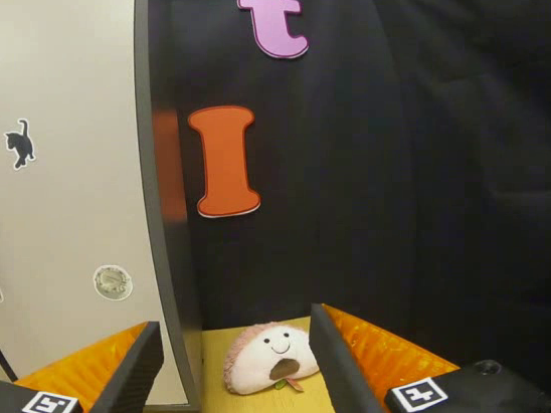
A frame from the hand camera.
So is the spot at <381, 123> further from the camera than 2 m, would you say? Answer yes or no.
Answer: No
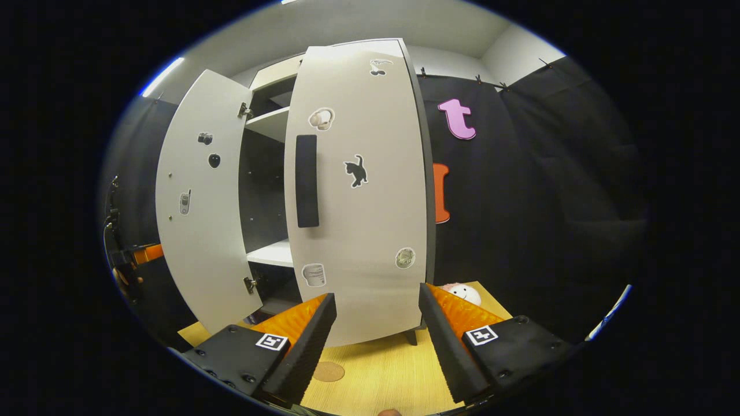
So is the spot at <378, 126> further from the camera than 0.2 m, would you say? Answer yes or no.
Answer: Yes
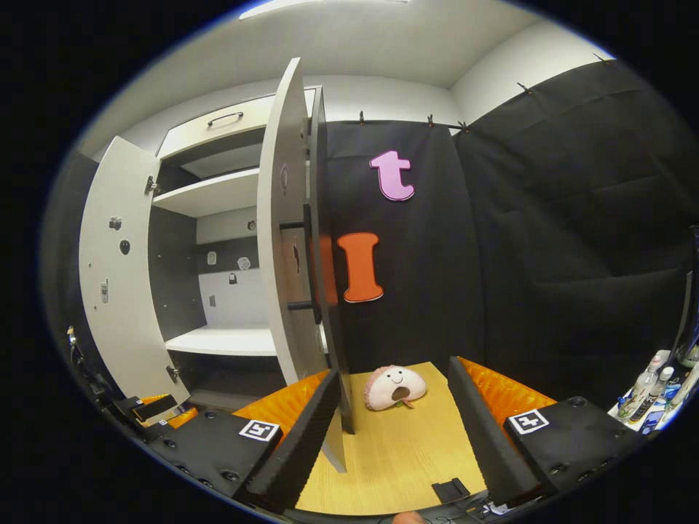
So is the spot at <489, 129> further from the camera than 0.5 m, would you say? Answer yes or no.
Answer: Yes
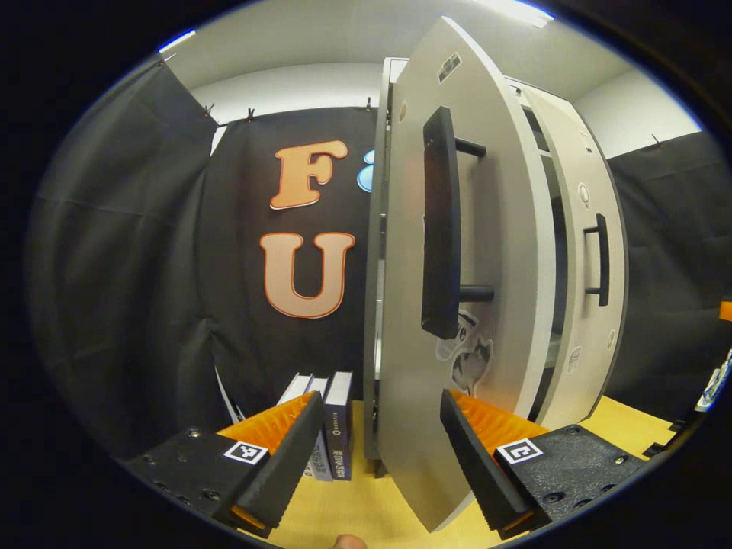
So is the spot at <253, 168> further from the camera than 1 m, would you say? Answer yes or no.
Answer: No
